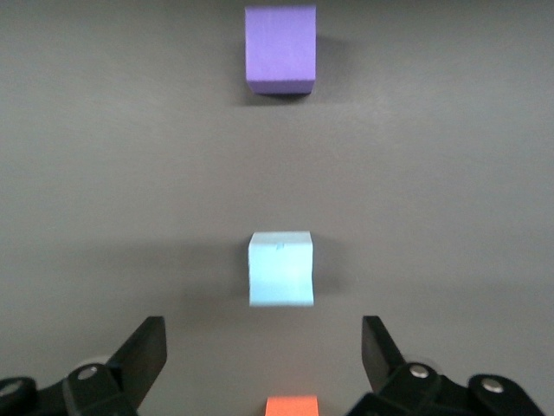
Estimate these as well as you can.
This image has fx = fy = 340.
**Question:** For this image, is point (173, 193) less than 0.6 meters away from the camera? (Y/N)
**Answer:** Y

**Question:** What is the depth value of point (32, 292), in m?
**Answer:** Point (32, 292) sits about 0.398 meters away.

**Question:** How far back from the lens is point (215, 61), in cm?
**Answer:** Maybe 35.2 centimeters.

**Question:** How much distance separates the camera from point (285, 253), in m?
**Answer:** It's 0.315 meters away.

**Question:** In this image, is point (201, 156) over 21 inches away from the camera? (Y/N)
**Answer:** N

